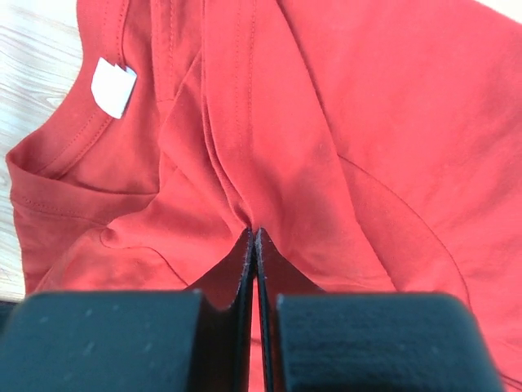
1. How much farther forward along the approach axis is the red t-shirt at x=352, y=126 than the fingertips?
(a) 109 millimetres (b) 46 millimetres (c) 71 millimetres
b
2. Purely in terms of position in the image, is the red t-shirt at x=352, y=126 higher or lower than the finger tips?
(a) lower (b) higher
b
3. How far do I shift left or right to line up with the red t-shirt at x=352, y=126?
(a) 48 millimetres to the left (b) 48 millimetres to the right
b
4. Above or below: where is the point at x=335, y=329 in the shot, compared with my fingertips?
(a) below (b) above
a
